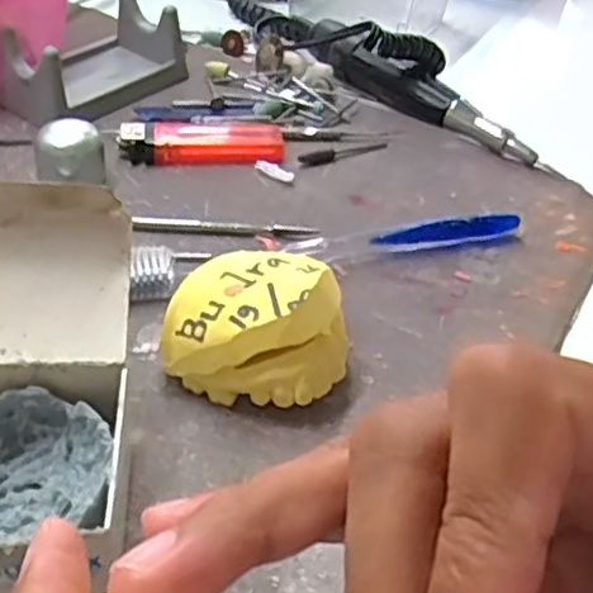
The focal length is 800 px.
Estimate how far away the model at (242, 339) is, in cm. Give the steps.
Endpoints: (160, 333), (347, 333)
Actual size ≈ 6.5 cm
Size in pixels = 347 − 160 = 187 px
Depth = focal length × actual size ÷ size in pixels = 800 × 6.5 ÷ 187 = 27.8 cm
